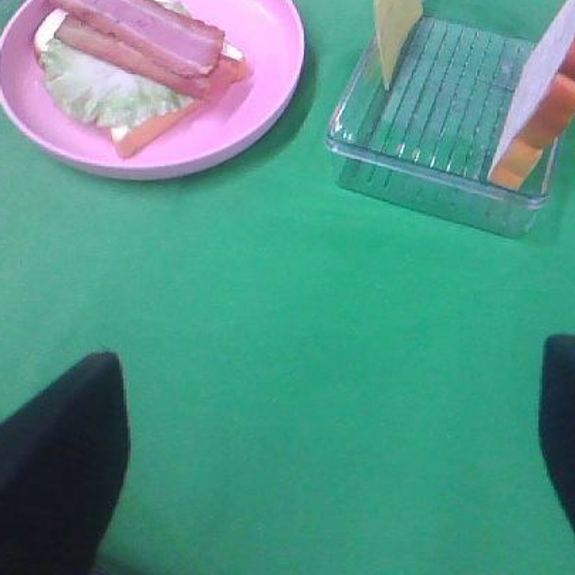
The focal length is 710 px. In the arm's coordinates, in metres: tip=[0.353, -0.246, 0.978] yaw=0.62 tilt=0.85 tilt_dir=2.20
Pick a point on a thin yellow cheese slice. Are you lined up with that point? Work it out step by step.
Thin yellow cheese slice: at (399, 2)
Spot straight below the gripper: (315, 516)
Gap right in the image ≈ 0.059 m
Gap up in the image ≈ 0.328 m
Image right, in the arm's axes = (cos(yaw), sin(yaw)) = (cos(0.62), sin(0.62)) = (0.814, 0.581)
Image up, in the arm's axes = (-sin(yaw), cos(yaw)) = (-0.581, 0.814)
Move = gap right * image right + gap up * image up = 0.059 * (0.814, 0.581) + 0.328 * (-0.581, 0.814) = (-0.143, 0.301) m
Target = tip + move = (0.353, -0.246) + (-0.143, 0.301) = (0.210, 0.055) m
Length of the move = sqrt((-0.143)^2 + 0.301^2) = 0.333 m
Lined up (within 0.02 m)? 0.333 >= 0.02, so no
